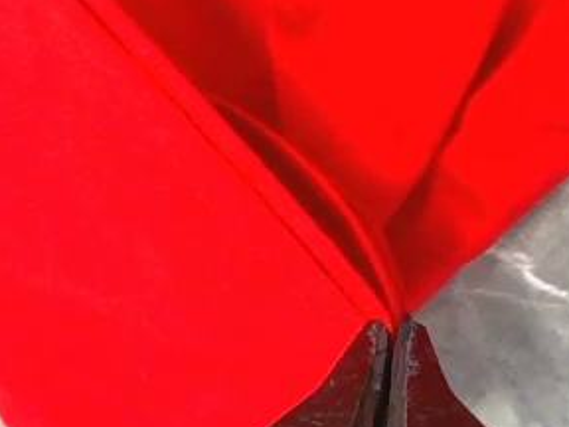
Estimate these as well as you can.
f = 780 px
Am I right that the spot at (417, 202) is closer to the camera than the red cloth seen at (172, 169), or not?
yep
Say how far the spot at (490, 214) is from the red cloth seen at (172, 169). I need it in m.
Somewhere around 0.101 metres.
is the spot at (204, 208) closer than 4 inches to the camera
nope
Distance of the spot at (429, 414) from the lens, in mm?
Depth: 95 millimetres.
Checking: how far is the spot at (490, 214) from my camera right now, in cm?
The spot at (490, 214) sits about 18.5 centimetres away.
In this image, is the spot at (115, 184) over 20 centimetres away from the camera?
yep
